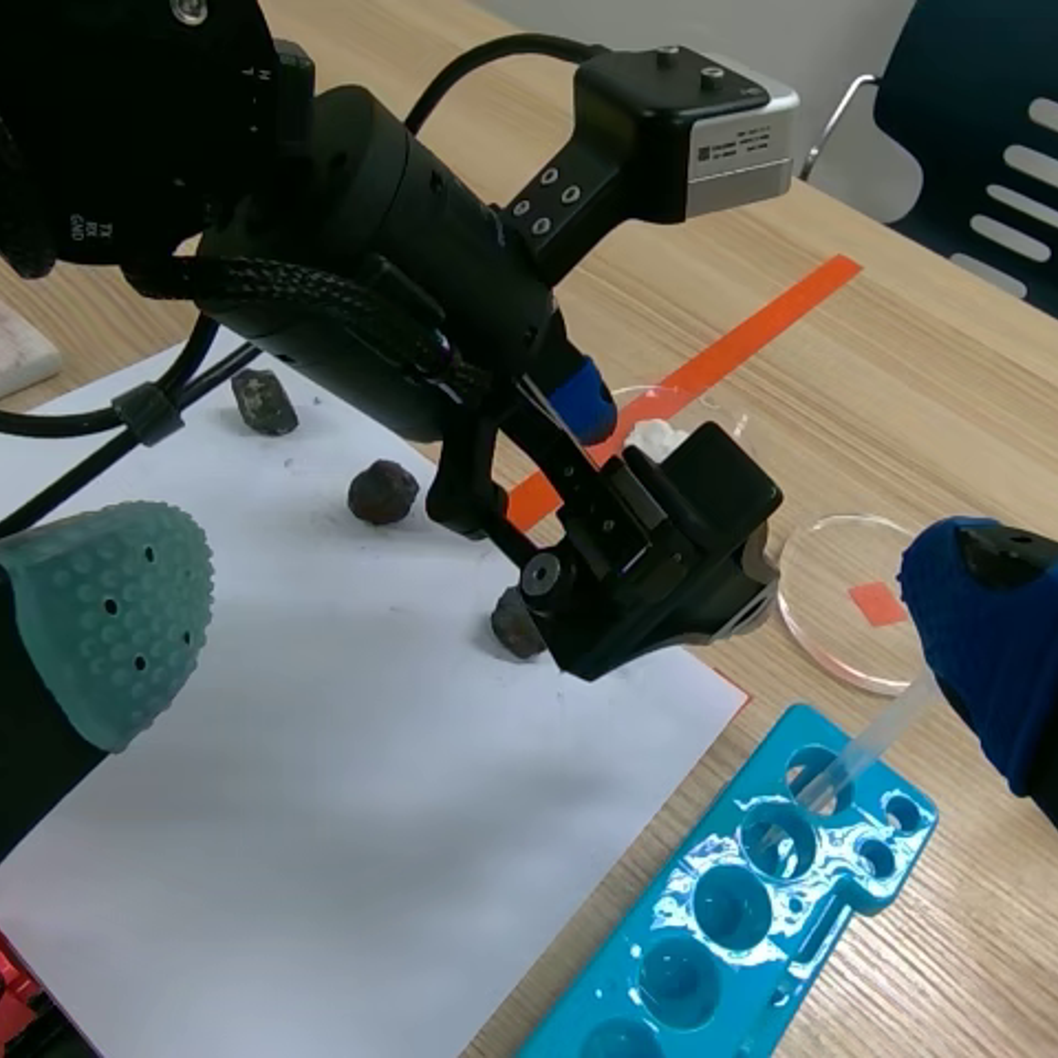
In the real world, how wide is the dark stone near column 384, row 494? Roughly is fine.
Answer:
3 cm.
